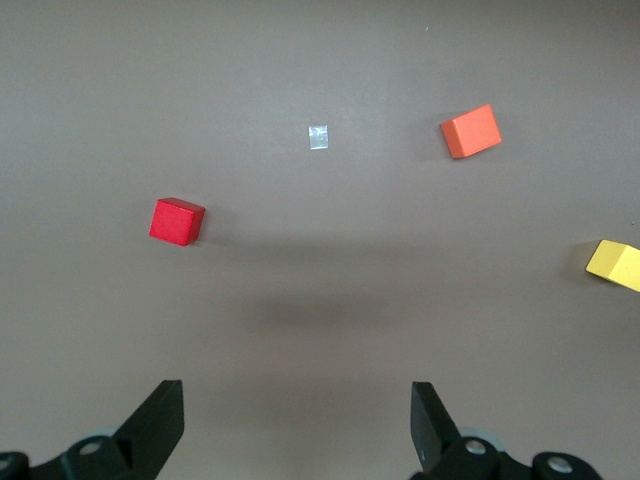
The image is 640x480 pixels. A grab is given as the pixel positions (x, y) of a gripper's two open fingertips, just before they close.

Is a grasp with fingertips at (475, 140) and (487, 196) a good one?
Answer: No

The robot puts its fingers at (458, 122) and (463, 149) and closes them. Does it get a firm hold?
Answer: No

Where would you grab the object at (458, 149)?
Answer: [[444, 110], [488, 154]]

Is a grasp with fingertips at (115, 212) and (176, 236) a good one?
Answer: No

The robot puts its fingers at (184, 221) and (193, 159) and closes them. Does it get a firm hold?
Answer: No

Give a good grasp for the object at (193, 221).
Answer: [[169, 247], [189, 192]]

